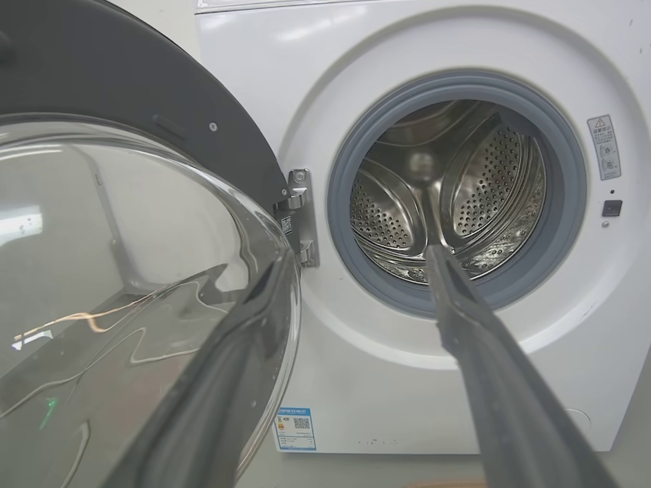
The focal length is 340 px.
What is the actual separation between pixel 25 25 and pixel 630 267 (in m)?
0.642

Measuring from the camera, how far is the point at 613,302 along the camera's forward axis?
43.1 cm

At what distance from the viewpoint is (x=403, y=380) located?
1.767ft

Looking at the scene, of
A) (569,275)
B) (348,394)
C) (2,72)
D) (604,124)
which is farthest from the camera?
(348,394)

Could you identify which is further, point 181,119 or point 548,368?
point 548,368

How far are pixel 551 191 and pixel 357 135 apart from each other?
27.6cm

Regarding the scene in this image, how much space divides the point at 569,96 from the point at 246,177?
0.383 meters

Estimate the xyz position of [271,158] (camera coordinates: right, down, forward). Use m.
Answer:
(-0.058, -0.094, 0.381)

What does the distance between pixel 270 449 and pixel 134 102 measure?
2.149ft

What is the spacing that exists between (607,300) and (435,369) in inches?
10.50

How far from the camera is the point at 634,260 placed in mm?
403

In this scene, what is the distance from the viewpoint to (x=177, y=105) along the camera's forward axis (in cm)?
28.7

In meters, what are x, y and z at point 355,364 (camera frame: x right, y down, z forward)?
(0.048, 0.190, 0.540)

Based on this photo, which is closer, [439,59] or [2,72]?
[2,72]

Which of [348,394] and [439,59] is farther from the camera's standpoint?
[348,394]

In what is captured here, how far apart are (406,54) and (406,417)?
552 mm

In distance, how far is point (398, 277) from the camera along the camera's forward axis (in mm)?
530

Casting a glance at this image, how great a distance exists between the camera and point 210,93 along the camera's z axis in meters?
0.308

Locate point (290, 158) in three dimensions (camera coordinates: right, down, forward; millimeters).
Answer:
(-44, -112, 451)

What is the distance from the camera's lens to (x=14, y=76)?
0.206 metres

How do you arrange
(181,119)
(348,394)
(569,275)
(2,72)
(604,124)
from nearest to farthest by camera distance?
(2,72), (181,119), (604,124), (569,275), (348,394)

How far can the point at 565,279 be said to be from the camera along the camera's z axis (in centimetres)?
45.0

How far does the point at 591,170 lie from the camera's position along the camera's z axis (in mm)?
390
